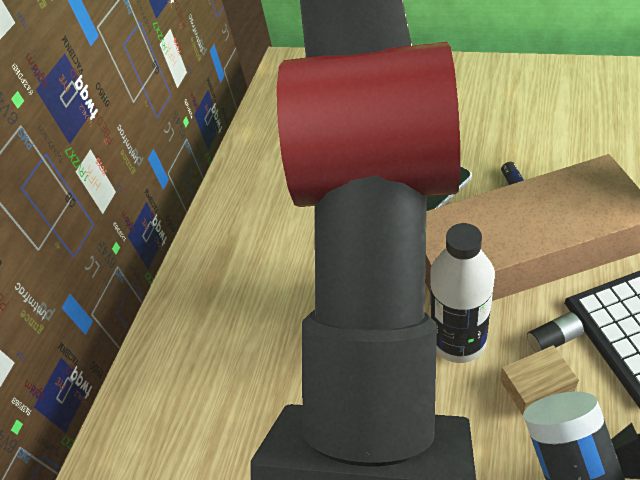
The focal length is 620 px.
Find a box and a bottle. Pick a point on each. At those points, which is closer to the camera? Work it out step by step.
Box: at (547, 224), depth ≈ 67.1 cm
Bottle: at (461, 295), depth ≈ 55.4 cm
Compare the depths: 55.4 < 67.1
Closer to the camera: bottle
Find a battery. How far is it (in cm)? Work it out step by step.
Pixel: (555, 332)
Edges: (530, 345), (579, 320)
Apparent span = √((579 - 530)² + (345 - 320)²) = 55 px
Physical span ≈ 5.5 cm
Depth = focal length · physical span / apparent span = 620 · 5.5 / 55 = 62.0 cm
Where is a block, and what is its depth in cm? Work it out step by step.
Pixel: (538, 377)
Edges: (509, 392), (568, 366)
Apparent span = √((568 - 509)² + (392 - 366)²) = 64 px
Physical span ≈ 6.2 cm
Depth = focal length · physical span / apparent span = 620 · 6.2 / 64 = 60.1 cm
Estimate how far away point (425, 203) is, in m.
0.225
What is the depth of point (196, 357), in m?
0.702
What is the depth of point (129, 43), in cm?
79.3
